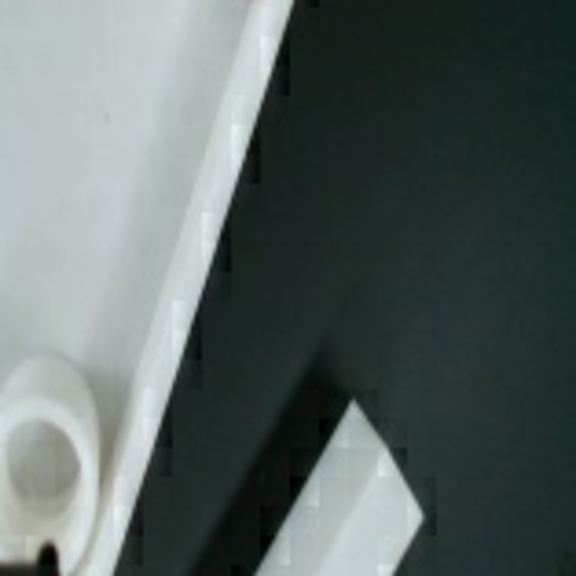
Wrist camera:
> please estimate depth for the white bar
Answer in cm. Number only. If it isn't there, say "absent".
19.5
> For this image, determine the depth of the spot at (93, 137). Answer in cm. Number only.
17.9
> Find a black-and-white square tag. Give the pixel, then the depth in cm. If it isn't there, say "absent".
absent
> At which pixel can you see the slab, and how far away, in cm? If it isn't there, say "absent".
(16, 185), 17.5 cm
